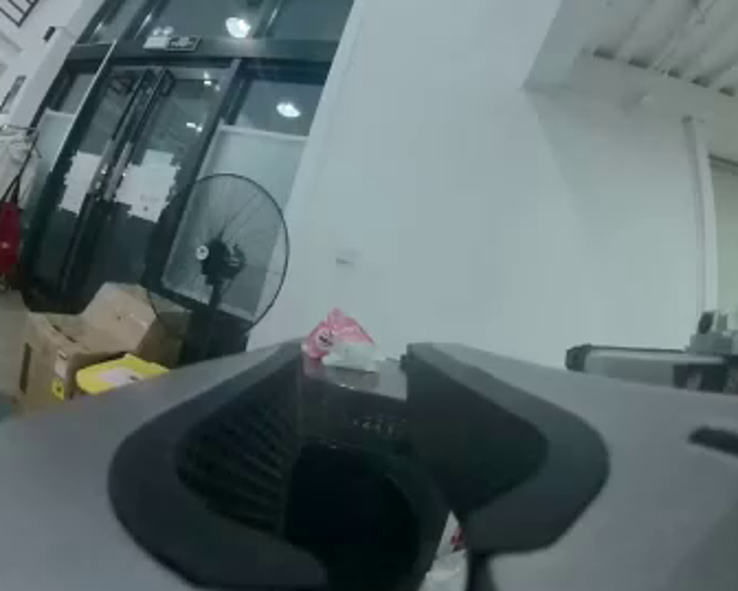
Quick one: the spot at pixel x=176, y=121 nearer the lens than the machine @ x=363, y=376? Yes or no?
No.

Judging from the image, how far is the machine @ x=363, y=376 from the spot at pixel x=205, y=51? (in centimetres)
287.7 cm.

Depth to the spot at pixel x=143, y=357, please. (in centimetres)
161.2 cm.

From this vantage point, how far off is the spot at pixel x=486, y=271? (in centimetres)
160.7 cm.

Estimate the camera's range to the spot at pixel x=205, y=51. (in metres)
2.121 m.

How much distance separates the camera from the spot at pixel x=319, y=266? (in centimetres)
170.1 cm.

